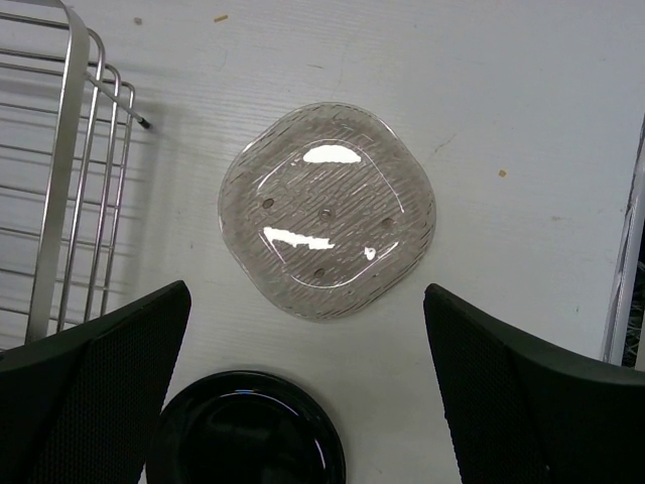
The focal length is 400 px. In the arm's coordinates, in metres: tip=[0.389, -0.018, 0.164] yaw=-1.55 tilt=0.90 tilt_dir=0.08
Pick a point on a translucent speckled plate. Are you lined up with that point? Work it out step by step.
Translucent speckled plate: pixel (328, 216)
Going straight down, the gripper lands at: (327, 272)
Offset right in the picture ≈ 0.000 m
Offset up in the picture ≈ 0.043 m
Picture right, in the arm's axes = (cos(yaw), sin(yaw)) = (cos(-1.55), sin(-1.55)) = (0.021, -1.000)
Picture up, in the arm's axes = (-sin(yaw), cos(yaw)) = (1.000, 0.021)
Move = offset right × picture right + offset up × picture up = 0.000 × (0.021, -1.000) + 0.043 × (1.000, 0.021) = (0.043, 0.001) m
Goal = tip + move = (0.389, -0.018) + (0.043, 0.001) = (0.432, -0.017) m
Length of the move = √(0.043² + 0.001²) = 0.043 m
Lined up (within 0.02 m)? 0.043 ≥ 0.02, so no
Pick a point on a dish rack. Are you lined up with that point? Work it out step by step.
Dish rack: pixel (68, 113)
Going straight down, the gripper lands at: (327, 272)
Offset right in the picture ≈ -0.126 m
Offset up in the picture ≈ 0.085 m
Picture right, in the arm's axes = (cos(yaw), sin(yaw)) = (cos(-1.55), sin(-1.55)) = (0.021, -1.000)
Picture up, in the arm's axes = (-sin(yaw), cos(yaw)) = (1.000, 0.021)
Move = offset right × picture right + offset up × picture up = -0.126 × (0.021, -1.000) + 0.085 × (1.000, 0.021) = (0.082, 0.128) m
Goal = tip + move = (0.389, -0.018) + (0.082, 0.128) = (0.471, 0.110) m
Length of the move = √(0.082² + 0.128²) = 0.152 m
Lined up (within 0.02 m)? 0.152 ≥ 0.02, so no
